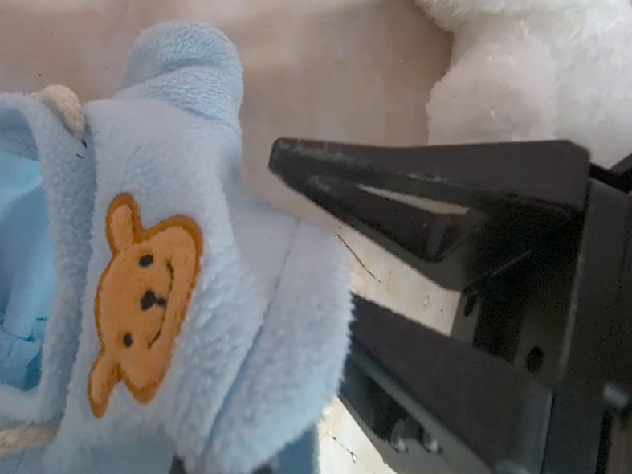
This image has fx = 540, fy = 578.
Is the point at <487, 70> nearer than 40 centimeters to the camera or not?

yes

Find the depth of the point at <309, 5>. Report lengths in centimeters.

about 26.4 centimeters

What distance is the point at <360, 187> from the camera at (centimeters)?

about 17.3 centimeters

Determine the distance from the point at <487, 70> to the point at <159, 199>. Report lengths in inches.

about 6.9 inches

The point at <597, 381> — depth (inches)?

about 5.1 inches

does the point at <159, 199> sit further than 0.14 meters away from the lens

no

